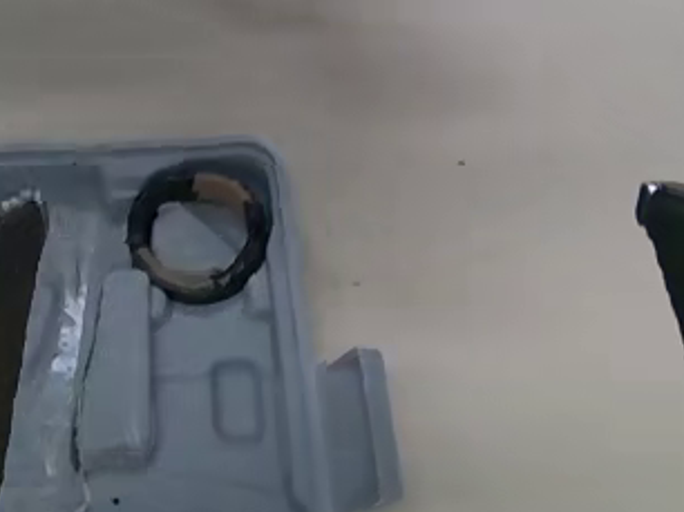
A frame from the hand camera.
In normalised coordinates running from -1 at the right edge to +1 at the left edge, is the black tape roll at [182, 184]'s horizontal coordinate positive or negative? positive
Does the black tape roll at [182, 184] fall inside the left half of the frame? yes
